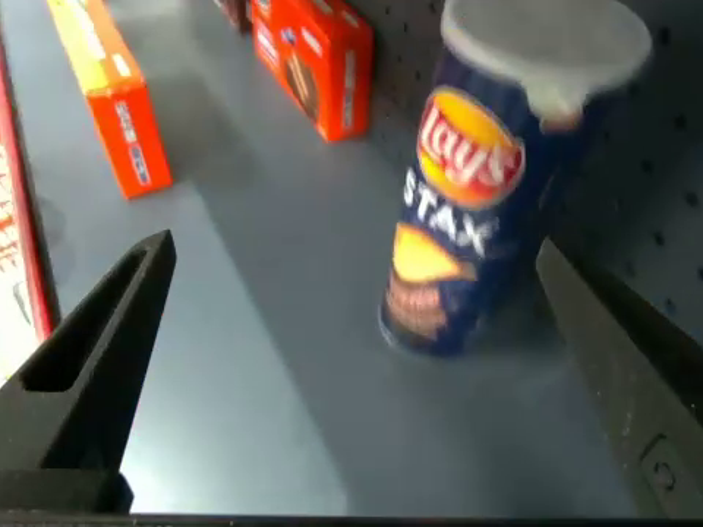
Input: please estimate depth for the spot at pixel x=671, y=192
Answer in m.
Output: 0.215 metres
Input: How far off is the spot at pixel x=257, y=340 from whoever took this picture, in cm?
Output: 32.9 centimetres
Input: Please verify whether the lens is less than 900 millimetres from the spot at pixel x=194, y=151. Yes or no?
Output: yes
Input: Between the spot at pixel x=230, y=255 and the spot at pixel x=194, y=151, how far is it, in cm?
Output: 12.5 centimetres
